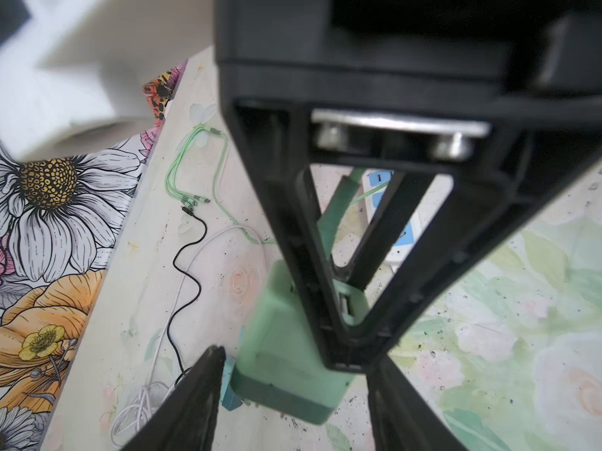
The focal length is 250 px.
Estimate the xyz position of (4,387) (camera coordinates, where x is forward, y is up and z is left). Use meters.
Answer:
(0.438, -0.266, 0.518)

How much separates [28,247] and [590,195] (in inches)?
29.83

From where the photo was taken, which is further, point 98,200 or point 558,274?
point 98,200

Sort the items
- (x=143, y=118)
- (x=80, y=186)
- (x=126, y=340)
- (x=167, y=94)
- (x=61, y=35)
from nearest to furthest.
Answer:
(x=61, y=35) → (x=143, y=118) → (x=126, y=340) → (x=80, y=186) → (x=167, y=94)

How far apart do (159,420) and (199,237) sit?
1.254 ft

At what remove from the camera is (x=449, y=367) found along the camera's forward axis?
0.246 meters

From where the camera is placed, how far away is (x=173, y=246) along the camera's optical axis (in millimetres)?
439

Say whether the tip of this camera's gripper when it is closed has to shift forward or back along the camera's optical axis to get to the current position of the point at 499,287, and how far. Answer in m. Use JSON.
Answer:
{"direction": "forward", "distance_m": 0.149}

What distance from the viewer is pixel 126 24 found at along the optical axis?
5.8cm

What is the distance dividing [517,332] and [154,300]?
0.482 m

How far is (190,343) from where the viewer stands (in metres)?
0.376

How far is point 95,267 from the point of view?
0.521 metres

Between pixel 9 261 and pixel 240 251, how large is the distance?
395mm

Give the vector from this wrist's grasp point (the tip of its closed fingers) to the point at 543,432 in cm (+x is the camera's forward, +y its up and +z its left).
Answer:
(11.8, -10.7, -19.7)

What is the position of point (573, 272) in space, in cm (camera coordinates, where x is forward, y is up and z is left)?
(22.7, -3.8, -23.6)

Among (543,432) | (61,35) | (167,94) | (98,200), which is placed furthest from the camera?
(167,94)

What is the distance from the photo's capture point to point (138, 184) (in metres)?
0.564

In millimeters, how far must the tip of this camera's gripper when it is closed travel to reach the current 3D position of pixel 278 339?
20

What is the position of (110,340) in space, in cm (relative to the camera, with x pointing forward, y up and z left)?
(45.1, -19.2, 34.2)

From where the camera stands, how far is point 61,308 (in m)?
0.486

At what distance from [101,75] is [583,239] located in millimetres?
345

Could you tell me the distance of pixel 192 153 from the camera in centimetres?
47.8

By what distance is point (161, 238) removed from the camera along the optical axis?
0.457 meters

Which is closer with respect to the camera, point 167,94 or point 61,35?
point 61,35

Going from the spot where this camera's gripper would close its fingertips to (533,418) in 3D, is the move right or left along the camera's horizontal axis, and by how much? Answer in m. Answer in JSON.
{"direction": "right", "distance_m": 0.193}

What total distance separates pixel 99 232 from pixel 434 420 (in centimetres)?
63.9

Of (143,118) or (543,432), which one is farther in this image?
(543,432)
